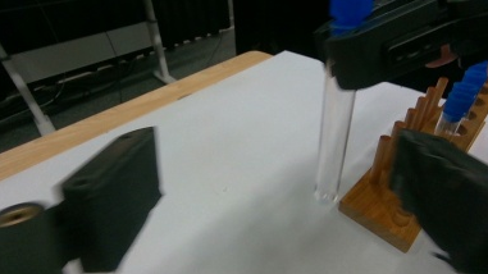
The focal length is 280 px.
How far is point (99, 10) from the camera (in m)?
1.674
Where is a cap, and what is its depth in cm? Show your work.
Position in the image: (351, 0)
Endpoints: (329, 8), (372, 8)
Apparent span = 372 − 329 = 43 px
Real span ≈ 1.7 cm
Distance = focal length × real span / apparent span = 280 × 1.7 / 43 = 11.1 cm
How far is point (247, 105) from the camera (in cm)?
44.0
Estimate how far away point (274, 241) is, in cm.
25.3
